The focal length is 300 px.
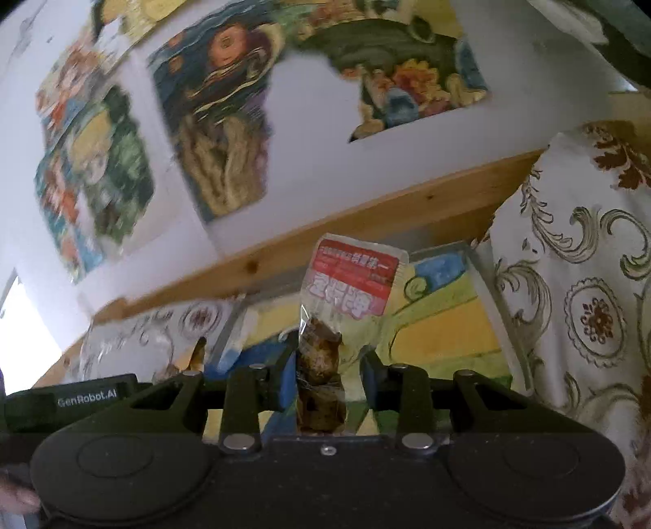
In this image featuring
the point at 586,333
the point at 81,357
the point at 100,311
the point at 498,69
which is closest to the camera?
the point at 586,333

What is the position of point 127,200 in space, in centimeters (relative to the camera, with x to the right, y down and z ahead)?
(-42.6, -16.9, 52.3)

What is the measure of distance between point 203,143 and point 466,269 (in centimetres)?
46.7

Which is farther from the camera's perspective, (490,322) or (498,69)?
(498,69)

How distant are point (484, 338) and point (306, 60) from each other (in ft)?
1.497

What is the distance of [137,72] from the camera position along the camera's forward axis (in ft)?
1.317

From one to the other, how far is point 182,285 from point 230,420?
0.507m

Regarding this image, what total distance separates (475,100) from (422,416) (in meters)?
0.479

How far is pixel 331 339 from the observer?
13.9cm

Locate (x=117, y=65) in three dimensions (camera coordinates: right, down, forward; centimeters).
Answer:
(-43.9, -44.6, 39.0)

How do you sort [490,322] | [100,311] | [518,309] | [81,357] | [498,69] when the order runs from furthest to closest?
[100,311] > [81,357] > [498,69] > [490,322] > [518,309]

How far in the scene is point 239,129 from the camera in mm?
443

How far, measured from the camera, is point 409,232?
412 mm

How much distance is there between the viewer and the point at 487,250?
0.342 meters

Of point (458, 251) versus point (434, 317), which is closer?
point (434, 317)

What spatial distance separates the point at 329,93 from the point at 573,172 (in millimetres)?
356

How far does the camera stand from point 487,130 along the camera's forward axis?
15.18 inches

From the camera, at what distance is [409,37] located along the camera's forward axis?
1.114ft

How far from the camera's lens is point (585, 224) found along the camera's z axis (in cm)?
20.7

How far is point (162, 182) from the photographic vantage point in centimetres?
49.7

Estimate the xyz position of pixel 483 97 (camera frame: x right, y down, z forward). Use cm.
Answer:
(24.0, -28.4, 36.4)

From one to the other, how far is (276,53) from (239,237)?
33.0cm
